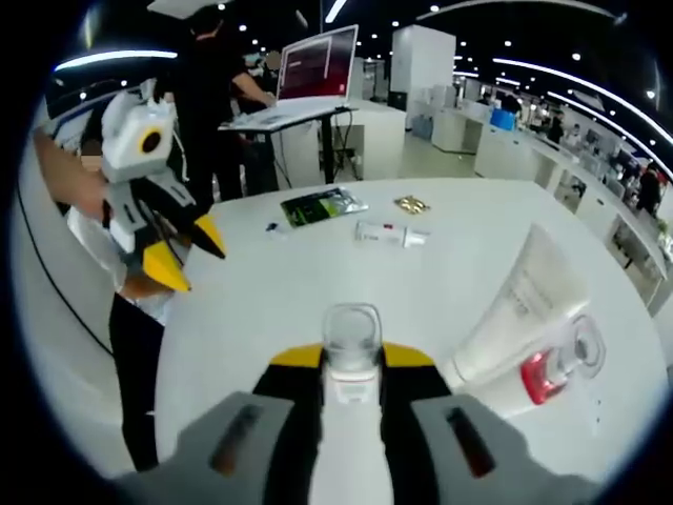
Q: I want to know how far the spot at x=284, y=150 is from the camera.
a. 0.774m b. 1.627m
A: b
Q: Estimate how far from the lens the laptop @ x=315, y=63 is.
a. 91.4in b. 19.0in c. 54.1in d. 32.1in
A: b
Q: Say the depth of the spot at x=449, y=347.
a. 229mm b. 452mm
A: a
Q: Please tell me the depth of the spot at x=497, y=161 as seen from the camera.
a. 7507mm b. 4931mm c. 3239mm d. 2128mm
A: d
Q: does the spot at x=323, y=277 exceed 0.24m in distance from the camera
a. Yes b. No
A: a
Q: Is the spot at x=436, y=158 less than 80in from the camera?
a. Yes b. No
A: b
